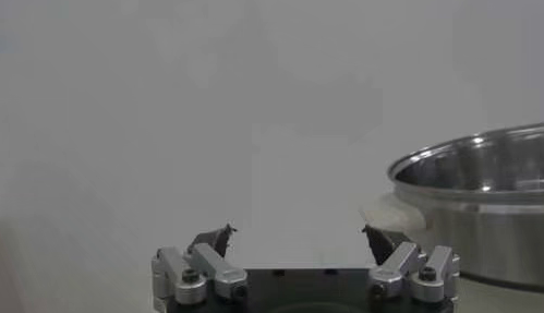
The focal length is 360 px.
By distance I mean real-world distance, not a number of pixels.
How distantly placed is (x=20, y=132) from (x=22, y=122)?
0.057ft

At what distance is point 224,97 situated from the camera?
62.3cm

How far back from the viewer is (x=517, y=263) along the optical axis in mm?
253

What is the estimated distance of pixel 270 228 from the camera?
66.0cm

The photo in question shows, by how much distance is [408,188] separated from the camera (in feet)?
1.045

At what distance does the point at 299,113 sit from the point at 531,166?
34.9 centimetres

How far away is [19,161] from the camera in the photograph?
619 mm

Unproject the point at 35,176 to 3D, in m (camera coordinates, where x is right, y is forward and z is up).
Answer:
(-0.409, 0.625, -0.034)

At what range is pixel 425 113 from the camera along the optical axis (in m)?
0.643

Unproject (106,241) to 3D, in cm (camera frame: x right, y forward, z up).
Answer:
(-29.7, 64.9, -15.2)

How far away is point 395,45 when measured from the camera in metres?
0.626

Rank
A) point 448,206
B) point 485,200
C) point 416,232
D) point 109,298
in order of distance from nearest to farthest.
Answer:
point 485,200, point 448,206, point 416,232, point 109,298

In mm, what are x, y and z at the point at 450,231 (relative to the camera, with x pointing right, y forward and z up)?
(144, 284, -60)

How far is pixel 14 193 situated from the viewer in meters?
0.627

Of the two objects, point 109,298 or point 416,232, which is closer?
point 416,232

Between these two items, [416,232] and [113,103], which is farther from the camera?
[113,103]

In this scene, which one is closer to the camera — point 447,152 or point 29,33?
point 447,152

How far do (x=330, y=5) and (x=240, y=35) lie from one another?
165mm

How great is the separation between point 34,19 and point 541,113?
2.970 feet

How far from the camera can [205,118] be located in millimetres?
626

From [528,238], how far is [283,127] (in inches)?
17.11

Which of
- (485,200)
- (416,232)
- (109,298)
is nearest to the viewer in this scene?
(485,200)

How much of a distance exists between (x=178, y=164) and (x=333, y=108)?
0.953ft
